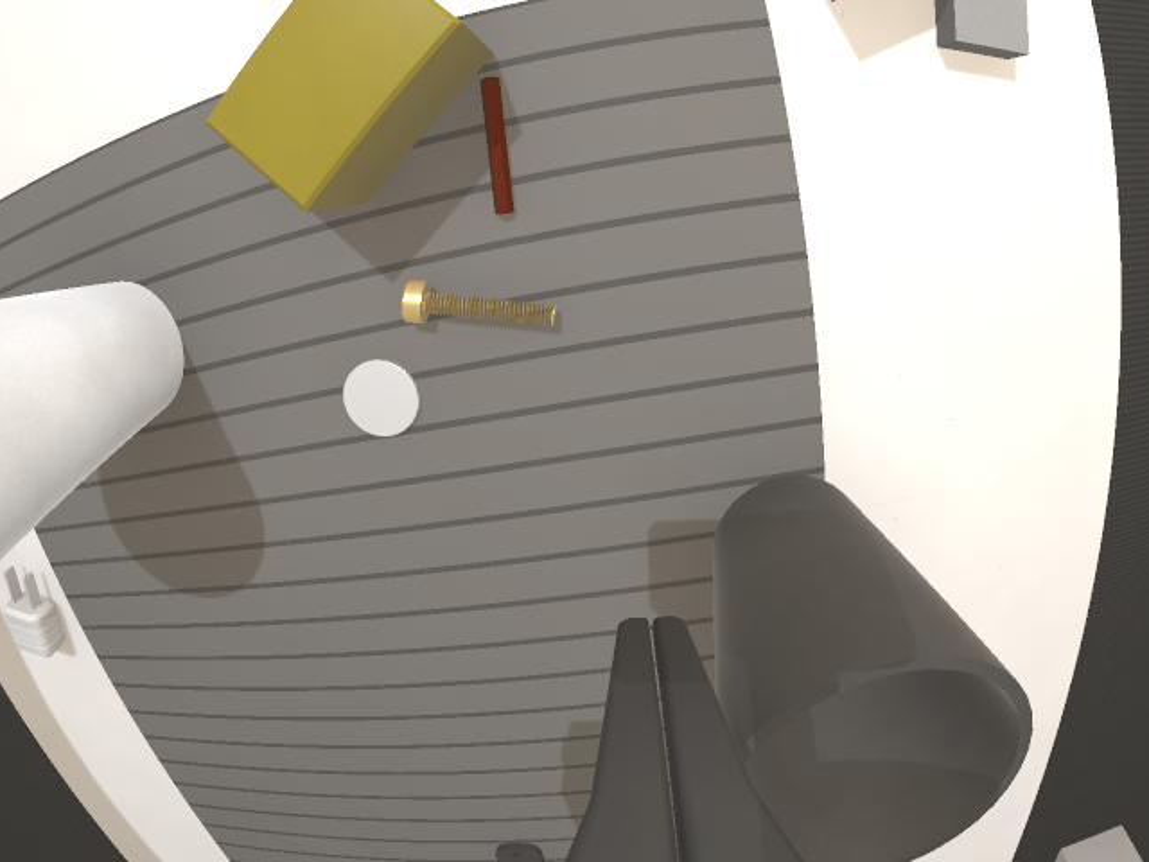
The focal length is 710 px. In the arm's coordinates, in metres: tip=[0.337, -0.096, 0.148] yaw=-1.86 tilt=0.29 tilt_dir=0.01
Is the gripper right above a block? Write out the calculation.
Block: pixel (345, 94)
Spot straight below the gripper: (638, 447)
Gap right in the image ≈ -0.063 m
Gap up in the image ≈ 0.095 m
Image right, in the arm's axes = (cos(yaw), sin(yaw)) = (cos(-1.86), sin(-1.86)) = (-0.285, -0.958)
Image up, in the arm's axes = (-sin(yaw), cos(yaw)) = (0.958, -0.285)
Move = gap right * image right + gap up * image up = -0.063 * (-0.285, -0.958) + 0.095 * (0.958, -0.285) = (0.109, 0.033) m
Target = tip + move = (0.337, -0.096) + (0.109, 0.033) = (0.446, -0.063) m
Length of the move = sqrt(0.109^2 + 0.033^2) = 0.114 m
Lined up (within 0.02 m)? 0.114 >= 0.02, so no
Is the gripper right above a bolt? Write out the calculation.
Bolt: pixel (469, 307)
Spot straight below the gripper: (638, 447)
Gap right in the image ≈ -0.045 m
Gap up in the image ≈ 0.042 m
Image right, in the arm's axes = (cos(yaw), sin(yaw)) = (cos(-1.86), sin(-1.86)) = (-0.285, -0.958)
Image up, in the arm's axes = (-sin(yaw), cos(yaw)) = (0.958, -0.285)
Move = gap right * image right + gap up * image up = -0.045 * (-0.285, -0.958) + 0.042 * (0.958, -0.285) = (0.053, 0.031) m
Target = tip + move = (0.337, -0.096) + (0.053, 0.031) = (0.390, -0.065) m
Length of the move = sqrt(0.053^2 + 0.031^2) = 0.061 m
Lined up (within 0.02 m)? 0.061 >= 0.02, so no
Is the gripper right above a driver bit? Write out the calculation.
Driver bit: pixel (496, 146)
Spot straight below the gripper: (638, 447)
Gap right in the image ≈ -0.037 m
Gap up in the image ≈ 0.084 m
Image right, in the arm's axes = (cos(yaw), sin(yaw)) = (cos(-1.86), sin(-1.86)) = (-0.285, -0.958)
Image up, in the arm's axes = (-sin(yaw), cos(yaw)) = (0.958, -0.285)
Move = gap right * image right + gap up * image up = -0.037 * (-0.285, -0.958) + 0.084 * (0.958, -0.285) = (0.091, 0.012) m
Target = tip + move = (0.337, -0.096) + (0.091, 0.012) = (0.428, -0.084) m
Length of the move = sqrt(0.091^2 + 0.012^2) = 0.092 m
Lined up (within 0.02 m)? 0.092 >= 0.02, so no
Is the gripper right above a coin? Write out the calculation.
Coin: pixel (381, 397)
Spot straight below the gripper: (638, 447)
Gap right in the image ≈ -0.073 m
Gap up in the image ≈ 0.015 m
Image right, in the arm's axes = (cos(yaw), sin(yaw)) = (cos(-1.86), sin(-1.86)) = (-0.285, -0.958)
Image up, in the arm's axes = (-sin(yaw), cos(yaw)) = (0.958, -0.285)
Move = gap right * image right + gap up * image up = -0.073 * (-0.285, -0.958) + 0.015 * (0.958, -0.285) = (0.035, 0.066) m
Target = tip + move = (0.337, -0.096) + (0.035, 0.066) = (0.372, -0.030) m
Length of the move = sqrt(0.035^2 + 0.066^2) = 0.075 m
Lined up (within 0.02 m)? 0.075 >= 0.02, so no
